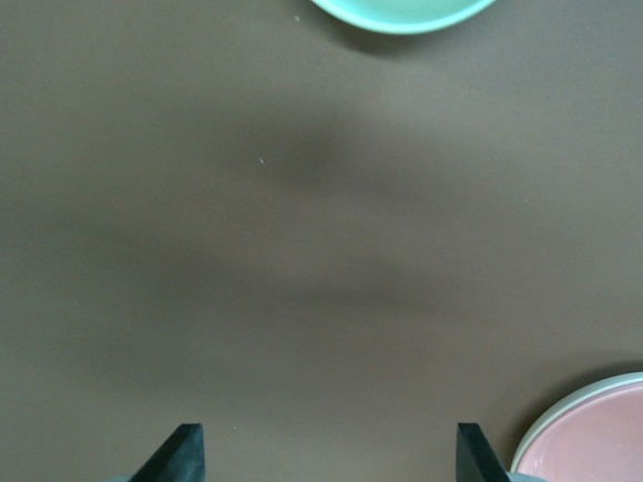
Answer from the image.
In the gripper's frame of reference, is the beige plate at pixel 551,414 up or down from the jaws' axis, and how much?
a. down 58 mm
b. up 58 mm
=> a.
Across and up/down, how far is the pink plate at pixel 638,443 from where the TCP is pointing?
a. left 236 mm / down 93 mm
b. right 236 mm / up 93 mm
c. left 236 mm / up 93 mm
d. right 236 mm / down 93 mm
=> d.
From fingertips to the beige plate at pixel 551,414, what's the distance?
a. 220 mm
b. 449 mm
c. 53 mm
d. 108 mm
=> a.
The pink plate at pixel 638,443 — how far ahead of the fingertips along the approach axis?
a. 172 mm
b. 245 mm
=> a.
